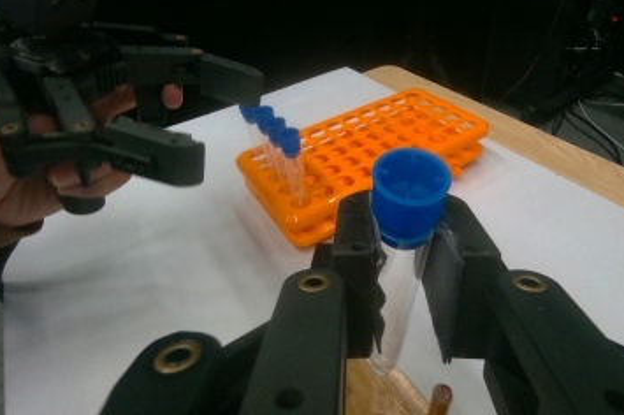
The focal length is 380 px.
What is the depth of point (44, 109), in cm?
17.9
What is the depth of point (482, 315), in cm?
7.6
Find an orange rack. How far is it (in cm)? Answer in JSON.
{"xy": [410, 120], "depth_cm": 42.1}
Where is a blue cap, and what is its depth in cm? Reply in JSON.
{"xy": [412, 178], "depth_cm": 7.3}
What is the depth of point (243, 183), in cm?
42.5
